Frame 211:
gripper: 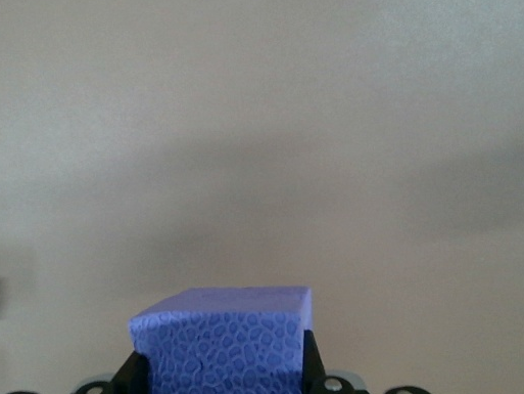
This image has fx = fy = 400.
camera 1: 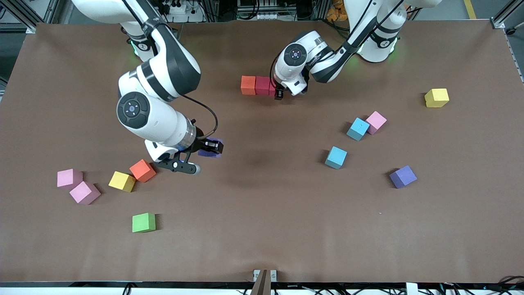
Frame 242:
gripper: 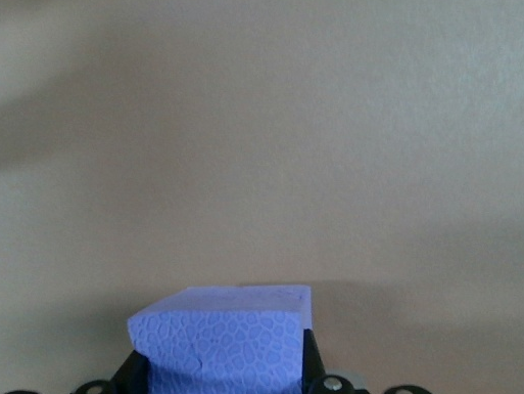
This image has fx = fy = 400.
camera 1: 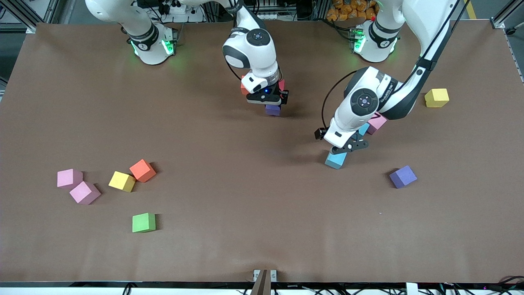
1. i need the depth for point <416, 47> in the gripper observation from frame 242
About 0.208m.
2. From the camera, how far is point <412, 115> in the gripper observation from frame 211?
Its depth is about 0.362m.
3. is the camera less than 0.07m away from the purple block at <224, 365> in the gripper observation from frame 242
no
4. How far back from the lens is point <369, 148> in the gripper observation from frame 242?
Somewhere near 0.211m.
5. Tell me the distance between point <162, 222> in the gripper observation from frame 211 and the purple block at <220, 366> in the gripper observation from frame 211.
Close to 0.320m.
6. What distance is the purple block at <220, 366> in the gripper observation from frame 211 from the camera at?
About 0.125m.
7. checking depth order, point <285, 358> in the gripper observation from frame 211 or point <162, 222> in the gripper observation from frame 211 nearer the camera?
Closer: point <285, 358> in the gripper observation from frame 211
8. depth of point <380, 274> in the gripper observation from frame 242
Close to 0.210m.
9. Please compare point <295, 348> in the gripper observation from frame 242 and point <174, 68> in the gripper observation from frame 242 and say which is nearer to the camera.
point <295, 348> in the gripper observation from frame 242
